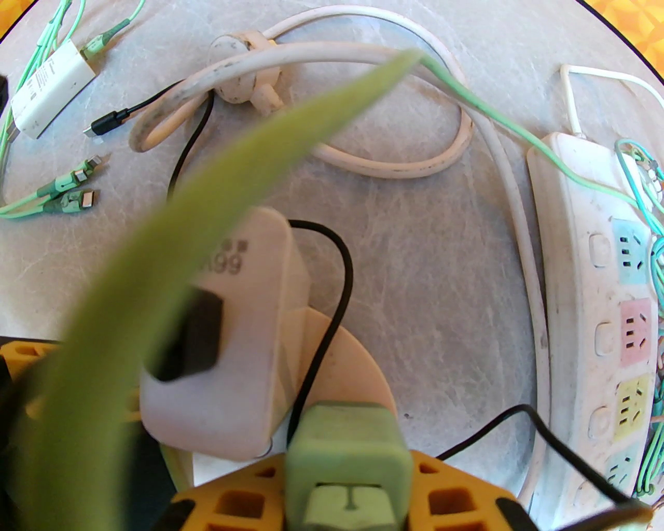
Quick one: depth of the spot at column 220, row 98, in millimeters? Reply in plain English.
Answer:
Somewhere near 151 millimetres.
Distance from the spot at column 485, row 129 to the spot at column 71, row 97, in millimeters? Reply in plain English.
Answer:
About 247 millimetres, straight-line.
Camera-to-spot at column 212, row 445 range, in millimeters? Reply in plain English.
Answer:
About 65 millimetres from the camera.
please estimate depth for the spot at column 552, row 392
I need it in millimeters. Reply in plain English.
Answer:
Roughly 145 millimetres from the viewpoint.
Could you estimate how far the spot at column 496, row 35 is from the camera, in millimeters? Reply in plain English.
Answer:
The camera is 176 millimetres from the spot at column 496, row 35.
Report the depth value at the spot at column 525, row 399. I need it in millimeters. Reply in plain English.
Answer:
About 152 millimetres from the camera.
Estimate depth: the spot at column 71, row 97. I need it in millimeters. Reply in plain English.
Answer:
The spot at column 71, row 97 sits about 138 millimetres away.
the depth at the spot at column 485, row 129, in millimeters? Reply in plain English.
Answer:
160 millimetres or so.
